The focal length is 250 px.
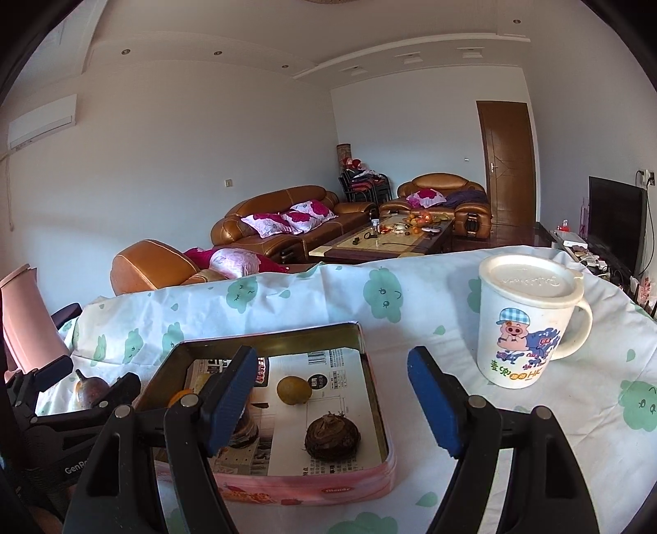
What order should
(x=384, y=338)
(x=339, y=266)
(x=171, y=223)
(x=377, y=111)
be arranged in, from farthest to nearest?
(x=377, y=111) → (x=171, y=223) → (x=339, y=266) → (x=384, y=338)

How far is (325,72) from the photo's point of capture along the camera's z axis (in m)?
3.06

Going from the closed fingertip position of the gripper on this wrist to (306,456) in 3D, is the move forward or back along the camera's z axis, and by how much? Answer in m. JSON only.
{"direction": "forward", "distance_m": 0.024}

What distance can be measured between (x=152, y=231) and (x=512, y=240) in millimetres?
4312

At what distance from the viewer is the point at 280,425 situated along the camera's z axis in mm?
184

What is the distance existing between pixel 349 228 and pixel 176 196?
2.02 metres

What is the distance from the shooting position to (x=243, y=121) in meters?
2.62

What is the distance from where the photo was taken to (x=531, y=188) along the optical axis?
291.4cm

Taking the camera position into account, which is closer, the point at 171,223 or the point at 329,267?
the point at 329,267

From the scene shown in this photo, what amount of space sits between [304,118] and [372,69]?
1.49 meters

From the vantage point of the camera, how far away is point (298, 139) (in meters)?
3.46

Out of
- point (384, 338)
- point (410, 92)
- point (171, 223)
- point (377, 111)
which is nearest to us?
point (384, 338)

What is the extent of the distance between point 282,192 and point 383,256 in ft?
7.04

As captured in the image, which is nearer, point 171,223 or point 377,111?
point 171,223

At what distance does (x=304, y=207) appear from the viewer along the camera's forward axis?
9.892ft

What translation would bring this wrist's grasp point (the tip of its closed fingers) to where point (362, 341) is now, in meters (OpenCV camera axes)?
(0.026, 0.015, 0.089)

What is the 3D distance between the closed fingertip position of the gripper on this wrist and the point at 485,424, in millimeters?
85

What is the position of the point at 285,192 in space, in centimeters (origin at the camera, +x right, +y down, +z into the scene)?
(-60.3, -117.9, 312.4)

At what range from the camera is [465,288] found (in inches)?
10.58

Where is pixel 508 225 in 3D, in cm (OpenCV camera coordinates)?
(292.7, -95.0, 336.5)

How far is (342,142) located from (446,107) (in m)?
2.07

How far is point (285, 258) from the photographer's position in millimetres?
2176

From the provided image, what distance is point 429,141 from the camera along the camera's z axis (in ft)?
11.41

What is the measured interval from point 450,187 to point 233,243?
3077 millimetres

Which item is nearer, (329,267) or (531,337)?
(531,337)

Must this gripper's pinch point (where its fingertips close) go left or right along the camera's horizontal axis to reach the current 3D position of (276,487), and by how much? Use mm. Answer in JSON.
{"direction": "left", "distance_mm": 31}

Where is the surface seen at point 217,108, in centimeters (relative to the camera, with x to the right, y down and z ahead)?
(-137.8, -210.0, 226.4)
